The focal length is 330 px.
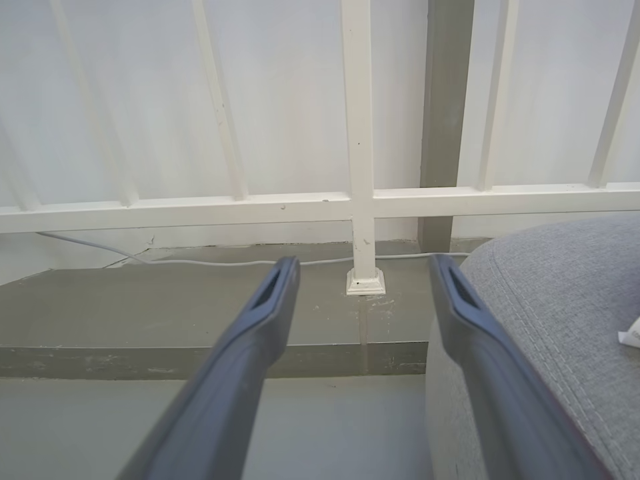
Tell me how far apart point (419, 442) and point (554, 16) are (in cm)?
81.5

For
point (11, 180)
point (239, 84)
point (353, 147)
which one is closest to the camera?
point (353, 147)

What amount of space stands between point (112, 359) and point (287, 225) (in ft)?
1.469

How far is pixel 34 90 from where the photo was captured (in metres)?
0.738

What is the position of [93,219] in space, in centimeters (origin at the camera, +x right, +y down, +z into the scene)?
(-39.3, -3.7, 59.8)

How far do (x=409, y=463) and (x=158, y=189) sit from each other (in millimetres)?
800

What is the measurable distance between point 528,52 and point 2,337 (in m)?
1.143

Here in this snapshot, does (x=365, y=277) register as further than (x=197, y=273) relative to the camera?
No

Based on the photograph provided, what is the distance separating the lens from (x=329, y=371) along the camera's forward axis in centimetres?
53.1

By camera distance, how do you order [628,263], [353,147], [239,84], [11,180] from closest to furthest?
1. [628,263]
2. [353,147]
3. [11,180]
4. [239,84]

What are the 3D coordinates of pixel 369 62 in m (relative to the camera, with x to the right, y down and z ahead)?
(0.067, -0.245, 0.441)

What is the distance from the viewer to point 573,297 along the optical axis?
17.5cm

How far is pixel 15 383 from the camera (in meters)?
0.605

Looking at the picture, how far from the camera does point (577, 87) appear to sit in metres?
0.643

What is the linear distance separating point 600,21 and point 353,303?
75.2cm

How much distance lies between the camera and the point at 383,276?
643 mm

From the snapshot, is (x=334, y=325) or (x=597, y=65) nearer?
(x=334, y=325)

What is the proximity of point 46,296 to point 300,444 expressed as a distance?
0.622 m

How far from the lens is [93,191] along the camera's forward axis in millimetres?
853

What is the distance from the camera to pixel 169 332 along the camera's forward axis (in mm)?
573

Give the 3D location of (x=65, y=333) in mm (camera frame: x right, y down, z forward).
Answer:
(-442, 163, 596)

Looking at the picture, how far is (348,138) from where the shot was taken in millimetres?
491
